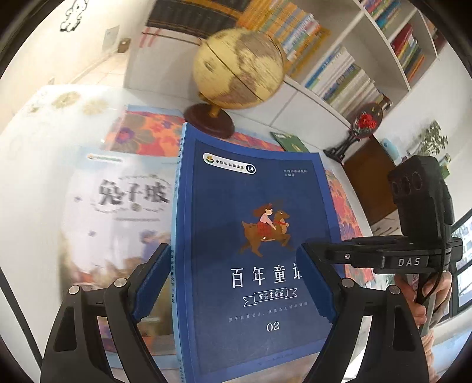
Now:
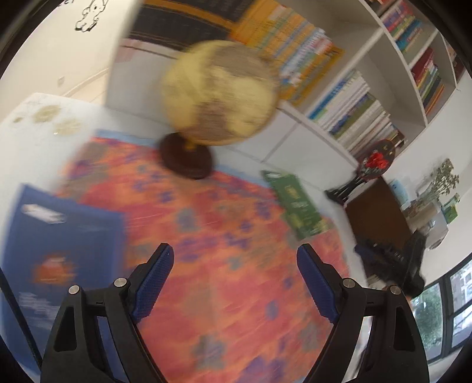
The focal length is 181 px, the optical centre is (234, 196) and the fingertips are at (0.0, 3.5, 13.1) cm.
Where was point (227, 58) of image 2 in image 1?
[249, 43]
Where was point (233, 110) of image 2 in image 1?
[259, 80]
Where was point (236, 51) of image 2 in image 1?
[254, 37]
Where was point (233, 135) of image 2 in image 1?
[257, 98]
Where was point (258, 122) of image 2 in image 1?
[274, 89]
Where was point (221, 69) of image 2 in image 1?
[247, 50]
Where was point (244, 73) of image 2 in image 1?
[262, 53]
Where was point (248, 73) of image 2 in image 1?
[265, 53]
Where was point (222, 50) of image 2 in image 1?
[245, 37]
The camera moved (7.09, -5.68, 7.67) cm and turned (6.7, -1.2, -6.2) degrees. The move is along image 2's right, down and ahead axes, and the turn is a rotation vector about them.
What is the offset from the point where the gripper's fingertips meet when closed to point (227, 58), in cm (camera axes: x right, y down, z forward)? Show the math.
Same point in image 1: (249, 43)
Lens distortion: too large to triangulate
Estimated depth: about 18.7 cm
Right of the camera: about -0.9 cm
Down from the camera: about -18.0 cm
From the fingertips = (right, down, depth) - fingertips = (-0.9, -18.0, 18.7) - (0.0, 3.5, 13.1) = (-0.9, -21.5, 5.6) cm
Between the fingers? no
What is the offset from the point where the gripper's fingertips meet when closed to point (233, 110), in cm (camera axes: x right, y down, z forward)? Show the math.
Same point in image 1: (259, 80)
Lens distortion: too large to triangulate
Estimated depth: about 22.1 cm
Right of the camera: about -0.1 cm
Down from the camera: about -11.3 cm
From the fingertips = (right, down, depth) - fingertips = (-0.1, -11.3, 22.1) - (0.0, 3.5, 13.1) = (-0.1, -14.8, 9.0) cm
Between the fingers? no
